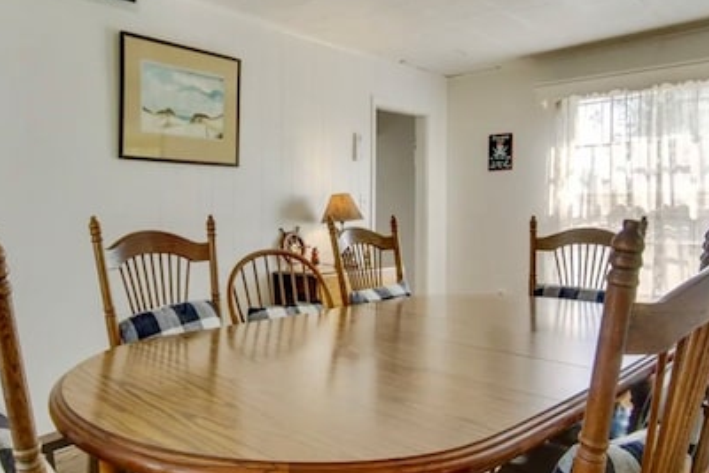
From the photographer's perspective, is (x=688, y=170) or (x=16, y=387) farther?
(x=688, y=170)

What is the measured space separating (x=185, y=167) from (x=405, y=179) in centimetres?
299

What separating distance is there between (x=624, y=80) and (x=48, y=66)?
3756 millimetres

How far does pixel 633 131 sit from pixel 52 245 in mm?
3814

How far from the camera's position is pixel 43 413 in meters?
2.59

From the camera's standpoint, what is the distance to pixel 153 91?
2.94 m

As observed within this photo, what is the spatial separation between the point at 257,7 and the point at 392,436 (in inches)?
117

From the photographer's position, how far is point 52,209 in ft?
8.40

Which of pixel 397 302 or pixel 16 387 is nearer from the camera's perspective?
pixel 16 387

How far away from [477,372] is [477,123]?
13.3 feet

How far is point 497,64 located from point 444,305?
126 inches

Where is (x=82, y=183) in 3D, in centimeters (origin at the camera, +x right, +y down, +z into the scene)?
(-133, -26, 268)

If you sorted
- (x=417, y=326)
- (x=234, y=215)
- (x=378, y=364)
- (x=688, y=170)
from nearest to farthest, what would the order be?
(x=378, y=364), (x=417, y=326), (x=234, y=215), (x=688, y=170)

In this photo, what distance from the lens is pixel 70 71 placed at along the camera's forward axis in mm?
2611

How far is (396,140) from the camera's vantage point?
19.3ft

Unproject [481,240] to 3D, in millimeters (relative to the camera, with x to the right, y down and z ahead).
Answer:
(1042, 23, 5134)

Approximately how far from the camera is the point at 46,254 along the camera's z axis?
8.37 ft

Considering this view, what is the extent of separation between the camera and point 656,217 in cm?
421

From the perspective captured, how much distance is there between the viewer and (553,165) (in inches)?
185

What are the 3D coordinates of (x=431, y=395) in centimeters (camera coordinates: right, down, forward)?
(14, 31, 119)

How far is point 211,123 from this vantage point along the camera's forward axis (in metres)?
3.26

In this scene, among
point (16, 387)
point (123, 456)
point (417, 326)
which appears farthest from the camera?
point (417, 326)

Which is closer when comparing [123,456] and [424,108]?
[123,456]
